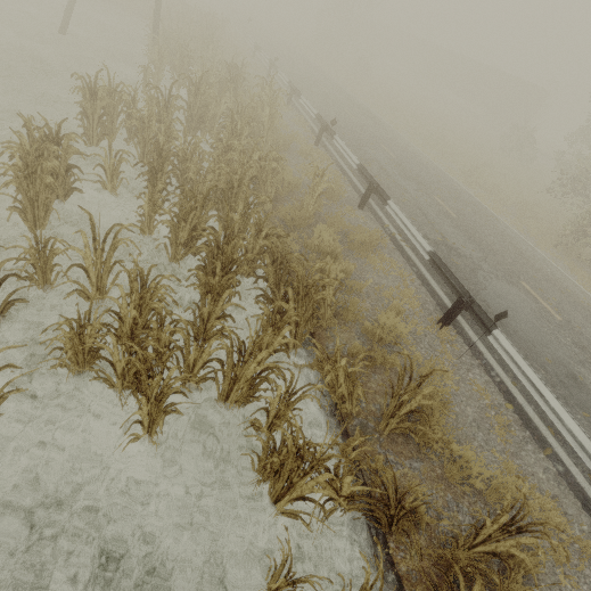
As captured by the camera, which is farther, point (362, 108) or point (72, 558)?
point (362, 108)

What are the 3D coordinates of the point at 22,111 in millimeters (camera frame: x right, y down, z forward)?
(-7553, -5106, 9607)

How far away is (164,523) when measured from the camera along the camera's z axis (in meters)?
4.19

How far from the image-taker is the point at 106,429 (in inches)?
183

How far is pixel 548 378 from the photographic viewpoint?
7819mm

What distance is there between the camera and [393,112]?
27427 millimetres

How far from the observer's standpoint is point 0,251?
19.9ft

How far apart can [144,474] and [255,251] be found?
4094mm

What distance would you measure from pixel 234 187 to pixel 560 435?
25.4 feet

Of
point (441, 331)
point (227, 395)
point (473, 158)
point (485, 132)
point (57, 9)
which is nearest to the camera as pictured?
point (227, 395)

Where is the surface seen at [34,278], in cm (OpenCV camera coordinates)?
(-401, -27, 543)

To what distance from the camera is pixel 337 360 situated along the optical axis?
5081mm

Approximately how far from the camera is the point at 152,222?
713cm

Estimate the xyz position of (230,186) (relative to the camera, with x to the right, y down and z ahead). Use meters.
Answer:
(-1.53, -2.58, 8.41)

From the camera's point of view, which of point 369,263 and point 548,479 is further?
point 369,263

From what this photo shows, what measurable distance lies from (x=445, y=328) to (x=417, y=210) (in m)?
6.01

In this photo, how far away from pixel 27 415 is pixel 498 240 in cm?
1406

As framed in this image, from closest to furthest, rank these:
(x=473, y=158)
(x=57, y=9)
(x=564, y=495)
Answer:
(x=564, y=495)
(x=57, y=9)
(x=473, y=158)

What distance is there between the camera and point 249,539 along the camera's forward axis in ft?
14.4

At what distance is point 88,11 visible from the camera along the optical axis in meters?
20.1

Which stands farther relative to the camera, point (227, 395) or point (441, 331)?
point (441, 331)

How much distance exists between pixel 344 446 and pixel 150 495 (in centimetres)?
261
